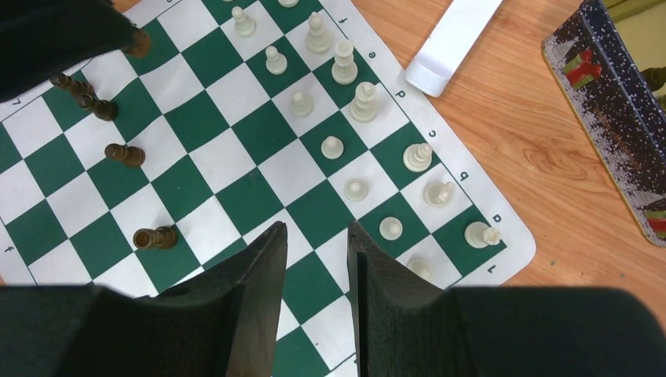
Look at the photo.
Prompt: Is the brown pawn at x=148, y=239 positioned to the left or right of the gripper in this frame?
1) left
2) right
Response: 1) left

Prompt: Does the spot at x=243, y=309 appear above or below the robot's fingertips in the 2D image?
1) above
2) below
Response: 2) below

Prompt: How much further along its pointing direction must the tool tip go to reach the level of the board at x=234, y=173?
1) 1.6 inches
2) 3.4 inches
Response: 2) 3.4 inches

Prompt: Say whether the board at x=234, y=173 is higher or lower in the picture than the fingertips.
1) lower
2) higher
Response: 2) higher

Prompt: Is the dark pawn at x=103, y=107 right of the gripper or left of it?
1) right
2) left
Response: 2) left

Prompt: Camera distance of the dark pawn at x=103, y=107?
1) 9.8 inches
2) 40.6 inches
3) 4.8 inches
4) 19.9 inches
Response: 1) 9.8 inches

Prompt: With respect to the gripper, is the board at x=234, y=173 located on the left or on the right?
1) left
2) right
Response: 1) left

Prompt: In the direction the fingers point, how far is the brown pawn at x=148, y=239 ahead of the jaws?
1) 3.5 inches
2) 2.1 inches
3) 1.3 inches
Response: 3) 1.3 inches

